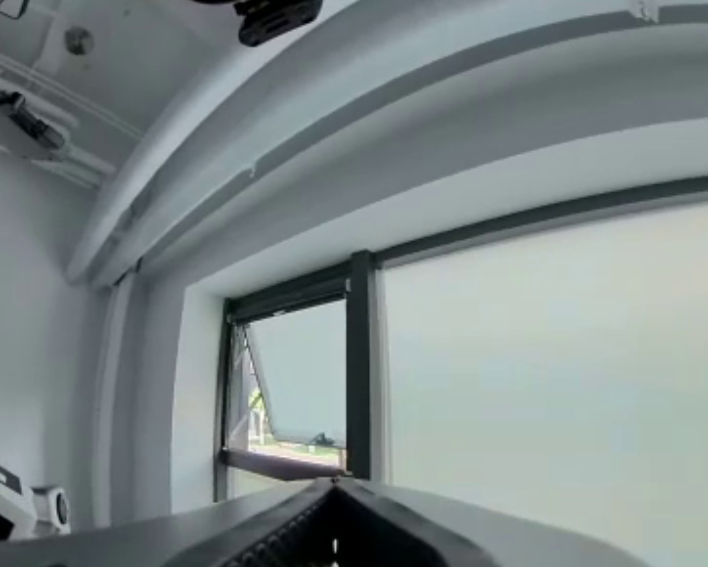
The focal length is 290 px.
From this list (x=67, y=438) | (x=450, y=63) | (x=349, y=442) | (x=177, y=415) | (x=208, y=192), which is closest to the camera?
(x=450, y=63)

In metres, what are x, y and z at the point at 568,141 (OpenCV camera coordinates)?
(0.511, -0.352, 0.615)

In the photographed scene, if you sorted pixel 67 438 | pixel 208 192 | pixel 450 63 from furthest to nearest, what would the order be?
pixel 67 438 → pixel 208 192 → pixel 450 63

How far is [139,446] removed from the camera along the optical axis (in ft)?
4.39

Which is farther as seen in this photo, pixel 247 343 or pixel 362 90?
pixel 247 343

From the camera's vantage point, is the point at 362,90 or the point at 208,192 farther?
the point at 208,192

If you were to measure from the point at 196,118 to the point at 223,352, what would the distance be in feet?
3.80

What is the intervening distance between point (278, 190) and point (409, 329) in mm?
742

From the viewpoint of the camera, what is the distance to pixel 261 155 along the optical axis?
91.4 cm

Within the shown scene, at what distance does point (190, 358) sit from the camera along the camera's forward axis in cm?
133.3

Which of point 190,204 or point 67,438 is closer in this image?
point 190,204

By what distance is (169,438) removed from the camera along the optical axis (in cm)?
114.9

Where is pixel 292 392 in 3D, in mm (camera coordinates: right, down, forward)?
(-325, 572, 1475)

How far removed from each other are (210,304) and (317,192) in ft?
3.03

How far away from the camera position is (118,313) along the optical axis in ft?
5.08

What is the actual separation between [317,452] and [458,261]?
3.686ft

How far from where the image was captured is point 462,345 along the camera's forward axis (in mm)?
941

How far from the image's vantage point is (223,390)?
141.5 cm

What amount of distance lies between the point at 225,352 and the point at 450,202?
4.308ft

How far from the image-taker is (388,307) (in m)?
1.13

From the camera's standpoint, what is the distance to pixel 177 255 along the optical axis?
1569 mm

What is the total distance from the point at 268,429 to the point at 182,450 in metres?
0.51

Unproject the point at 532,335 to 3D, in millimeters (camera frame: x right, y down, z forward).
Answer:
(550, 145, 833)
